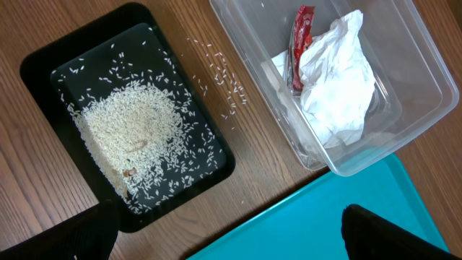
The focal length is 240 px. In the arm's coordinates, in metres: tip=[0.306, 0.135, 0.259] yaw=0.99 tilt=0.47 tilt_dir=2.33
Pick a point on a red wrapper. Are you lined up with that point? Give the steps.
Red wrapper: pixel (300, 39)
Going straight down, the gripper lands at: (211, 153)
Offset right in the picture ≈ 0.127 m
Offset up in the picture ≈ 0.169 m
Picture right, in the arm's axes = (cos(yaw), sin(yaw)) = (cos(0.99), sin(0.99)) = (0.549, 0.836)
Picture up, in the arm's axes = (-sin(yaw), cos(yaw)) = (-0.836, 0.549)
Move = offset right × picture right + offset up × picture up = 0.127 × (0.549, 0.836) + 0.169 × (-0.836, 0.549) = (-0.072, 0.199) m
New position = tip + move = (0.306, 0.135) + (-0.072, 0.199) = (0.234, 0.334) m
Length of the move = √((-0.072)² + 0.199²) = 0.212 m
Lined up (within 0.02 m)? 0.212 ≥ 0.02, so no
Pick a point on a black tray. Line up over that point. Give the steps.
Black tray: pixel (73, 48)
Going straight down, the gripper lands at: (211, 153)
Offset right in the picture ≈ -0.197 m
Offset up in the picture ≈ 0.151 m
Picture right, in the arm's axes = (cos(yaw), sin(yaw)) = (cos(0.99), sin(0.99)) = (0.549, 0.836)
Picture up, in the arm's axes = (-sin(yaw), cos(yaw)) = (-0.836, 0.549)
Move = offset right × picture right + offset up × picture up = -0.197 × (0.549, 0.836) + 0.151 × (-0.836, 0.549) = (-0.234, -0.082) m
New position = tip + move = (0.306, 0.135) + (-0.234, -0.082) = (0.072, 0.053) m
Length of the move = √((-0.234)² + (-0.082)²) = 0.248 m
Lined up to begin with (within 0.02 m)? 0.248 ≥ 0.02, so no
